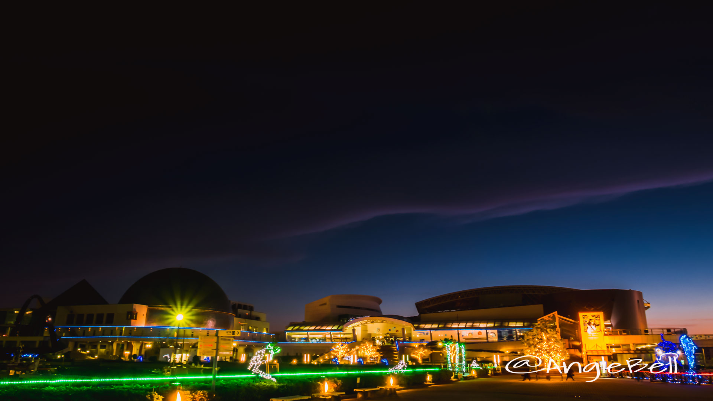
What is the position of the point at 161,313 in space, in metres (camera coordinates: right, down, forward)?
(-30.89, 17.84, 71.44)

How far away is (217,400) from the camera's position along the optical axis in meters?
18.1

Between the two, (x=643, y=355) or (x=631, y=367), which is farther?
(x=643, y=355)

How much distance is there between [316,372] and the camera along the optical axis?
30.2 m

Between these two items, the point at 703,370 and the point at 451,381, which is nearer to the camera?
the point at 451,381

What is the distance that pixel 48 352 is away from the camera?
64750mm

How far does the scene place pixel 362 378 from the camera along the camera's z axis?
27984 mm

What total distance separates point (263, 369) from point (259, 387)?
1859cm

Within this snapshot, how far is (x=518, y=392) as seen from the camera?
91.1 feet

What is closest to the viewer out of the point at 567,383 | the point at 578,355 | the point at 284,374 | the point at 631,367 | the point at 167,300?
the point at 284,374

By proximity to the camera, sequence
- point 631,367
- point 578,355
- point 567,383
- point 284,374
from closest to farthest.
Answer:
point 284,374 → point 567,383 → point 631,367 → point 578,355

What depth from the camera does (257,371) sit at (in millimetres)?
23969

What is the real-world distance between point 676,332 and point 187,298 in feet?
260

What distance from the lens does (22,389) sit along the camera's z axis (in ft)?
47.1

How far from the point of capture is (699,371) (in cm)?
4378

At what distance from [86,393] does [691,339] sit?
49.2 metres

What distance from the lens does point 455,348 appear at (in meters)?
46.4

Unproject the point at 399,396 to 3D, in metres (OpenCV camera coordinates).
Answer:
(2.49, 11.28, 25.94)

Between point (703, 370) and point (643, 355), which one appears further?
point (643, 355)

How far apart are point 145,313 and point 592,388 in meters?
63.4

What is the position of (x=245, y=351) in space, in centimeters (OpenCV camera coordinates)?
(-1934, 2634, 7875)

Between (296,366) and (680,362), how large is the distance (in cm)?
4168

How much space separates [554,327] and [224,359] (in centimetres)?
3832
